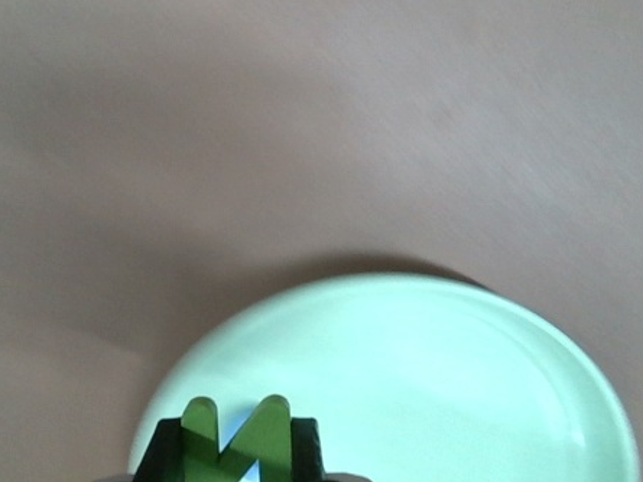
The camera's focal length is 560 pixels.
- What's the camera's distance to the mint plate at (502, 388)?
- 0.238 m
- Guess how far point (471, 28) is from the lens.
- 0.207 m
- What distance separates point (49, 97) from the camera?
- 0.203 m
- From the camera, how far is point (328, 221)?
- 0.221 m
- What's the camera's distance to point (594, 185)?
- 0.224 m
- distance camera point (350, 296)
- 0.215 m
